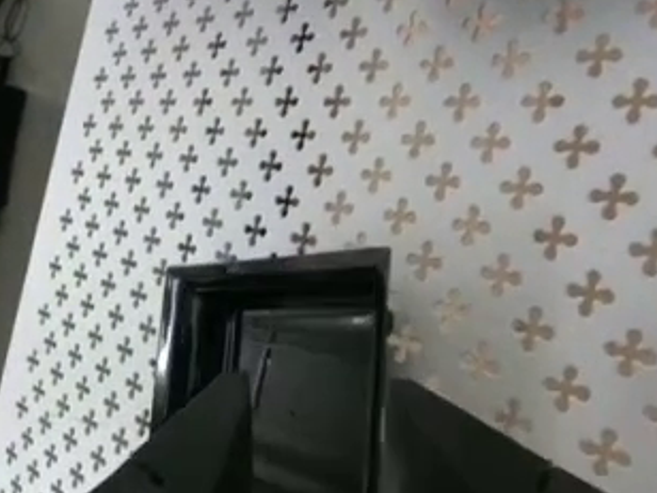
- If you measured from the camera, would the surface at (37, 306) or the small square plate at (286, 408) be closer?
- the small square plate at (286, 408)
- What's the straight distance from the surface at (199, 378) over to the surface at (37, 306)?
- approx. 10 centimetres
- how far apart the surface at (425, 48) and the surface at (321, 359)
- approx. 7 centimetres
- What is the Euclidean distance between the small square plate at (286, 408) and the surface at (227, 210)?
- approx. 6 centimetres
